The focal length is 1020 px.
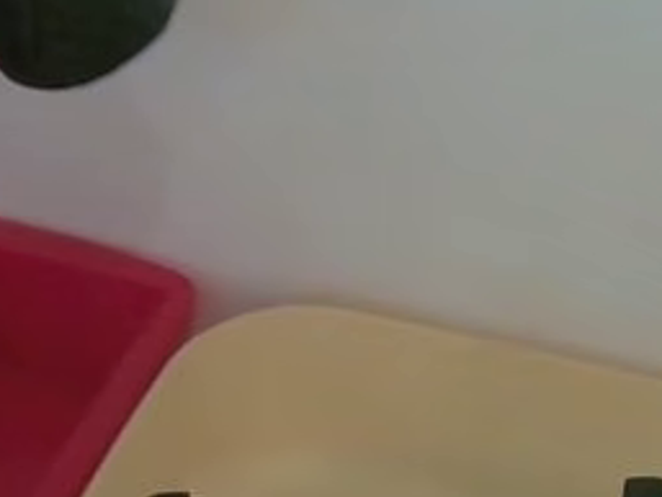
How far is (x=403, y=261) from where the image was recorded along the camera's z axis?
0.364 meters

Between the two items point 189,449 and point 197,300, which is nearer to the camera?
point 189,449

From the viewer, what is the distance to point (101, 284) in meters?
0.378

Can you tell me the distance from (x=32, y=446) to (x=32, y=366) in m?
0.037

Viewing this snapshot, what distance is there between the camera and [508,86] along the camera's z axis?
1.033 feet

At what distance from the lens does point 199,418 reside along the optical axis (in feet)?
1.145

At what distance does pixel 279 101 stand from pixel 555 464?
16.4 centimetres

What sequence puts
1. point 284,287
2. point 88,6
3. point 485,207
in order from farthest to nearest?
point 284,287 > point 485,207 > point 88,6

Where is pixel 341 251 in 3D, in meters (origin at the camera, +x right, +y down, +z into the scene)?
(0.004, 0.001, 0.369)

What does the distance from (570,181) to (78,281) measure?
183mm

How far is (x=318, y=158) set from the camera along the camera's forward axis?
1.149 feet

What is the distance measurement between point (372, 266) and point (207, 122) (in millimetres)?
78

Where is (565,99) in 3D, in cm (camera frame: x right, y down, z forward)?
(7.2, -4.6, 31.2)

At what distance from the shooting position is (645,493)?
167mm

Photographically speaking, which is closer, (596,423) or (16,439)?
(596,423)

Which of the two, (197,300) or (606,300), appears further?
(197,300)

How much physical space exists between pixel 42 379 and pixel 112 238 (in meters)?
0.069

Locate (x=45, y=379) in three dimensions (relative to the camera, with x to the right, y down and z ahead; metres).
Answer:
(-0.116, 0.054, 0.413)

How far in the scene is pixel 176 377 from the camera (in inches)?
12.97

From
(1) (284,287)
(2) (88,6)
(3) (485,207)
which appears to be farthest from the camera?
(1) (284,287)

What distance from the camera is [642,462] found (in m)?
0.355

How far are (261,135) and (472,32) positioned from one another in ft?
0.274

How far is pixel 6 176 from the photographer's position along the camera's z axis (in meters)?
0.391
